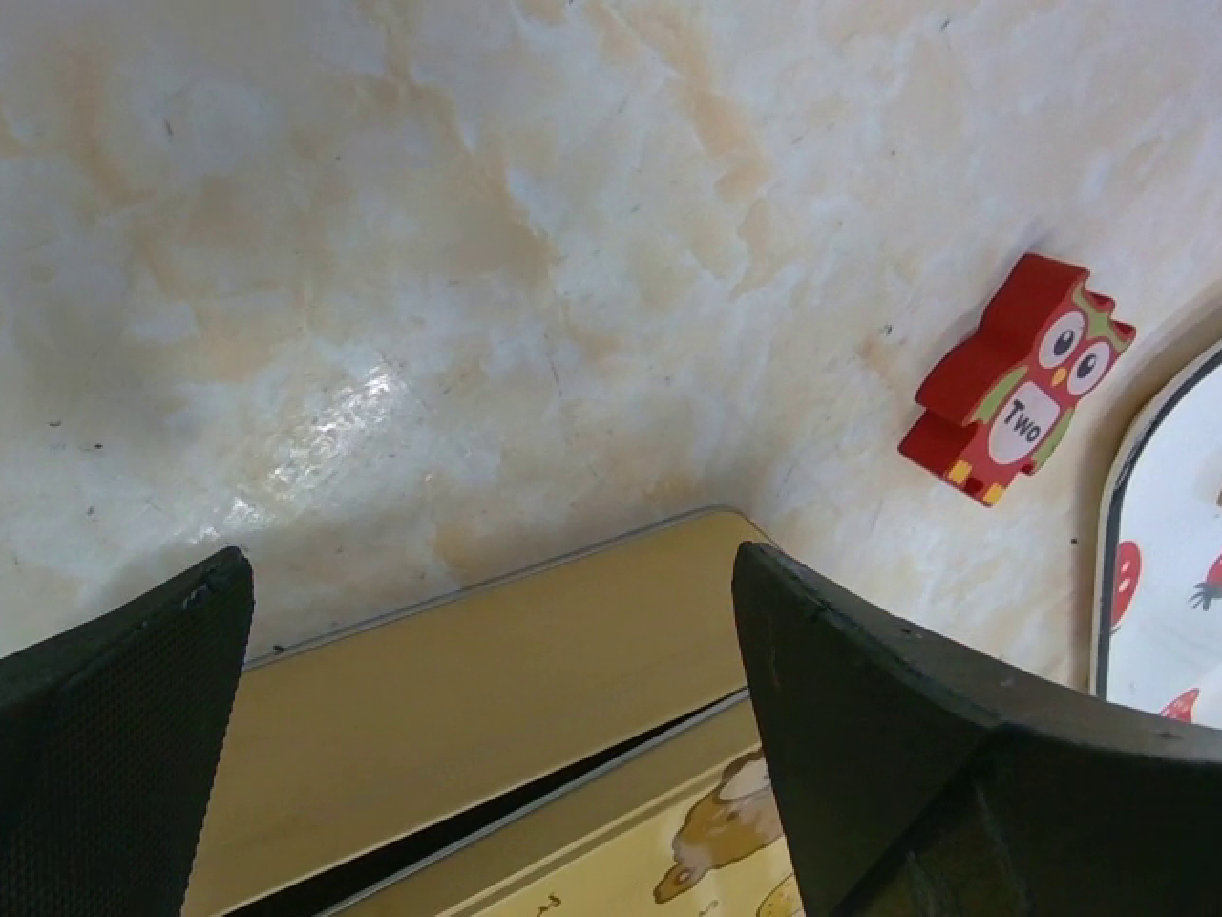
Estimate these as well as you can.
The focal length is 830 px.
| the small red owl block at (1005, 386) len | 0.066 meters. |
